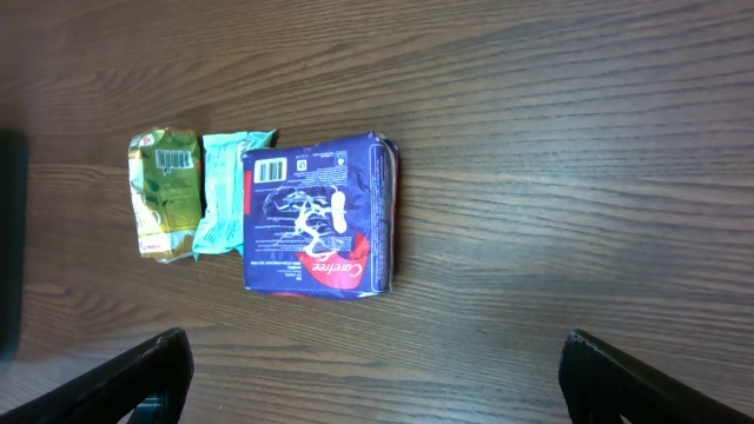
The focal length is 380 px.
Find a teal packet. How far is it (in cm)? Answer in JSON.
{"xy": [218, 237], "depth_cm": 36.2}
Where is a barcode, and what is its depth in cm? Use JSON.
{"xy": [173, 159], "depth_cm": 34.8}
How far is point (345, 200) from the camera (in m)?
0.282
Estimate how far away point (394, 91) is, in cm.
33.7
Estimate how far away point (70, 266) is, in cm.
49.6
